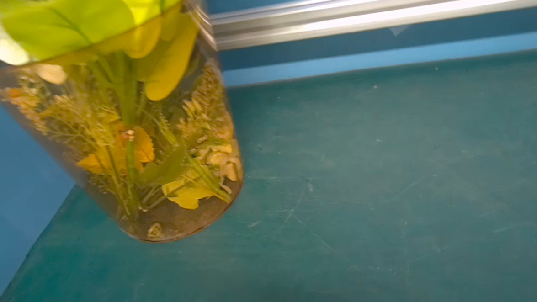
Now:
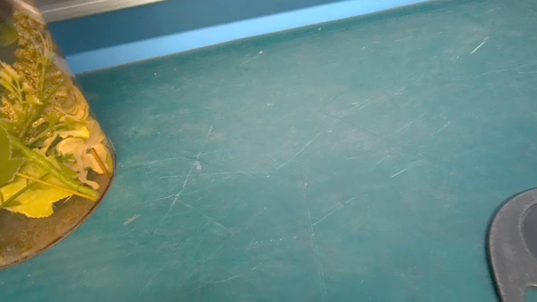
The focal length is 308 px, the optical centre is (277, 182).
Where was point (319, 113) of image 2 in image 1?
[425, 156]
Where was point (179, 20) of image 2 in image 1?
[302, 50]
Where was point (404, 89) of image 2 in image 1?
[519, 144]
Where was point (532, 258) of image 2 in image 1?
out of view
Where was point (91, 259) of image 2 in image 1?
[224, 249]
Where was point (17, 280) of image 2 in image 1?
[173, 252]
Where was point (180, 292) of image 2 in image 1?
[291, 292]
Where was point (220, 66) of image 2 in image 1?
[334, 97]
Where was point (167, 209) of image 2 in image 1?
[283, 220]
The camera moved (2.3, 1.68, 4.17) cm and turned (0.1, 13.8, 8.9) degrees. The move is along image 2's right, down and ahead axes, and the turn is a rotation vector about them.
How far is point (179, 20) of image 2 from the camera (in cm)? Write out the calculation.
Same point in image 1: (302, 50)
Lens distortion: small, but non-square pixels can throw off triangulation
Depth by eye: about 34.1 cm
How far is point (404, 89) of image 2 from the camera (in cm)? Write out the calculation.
Same point in image 1: (519, 144)
Lens distortion: small, but non-square pixels can throw off triangulation
Depth by eye: about 25.7 cm
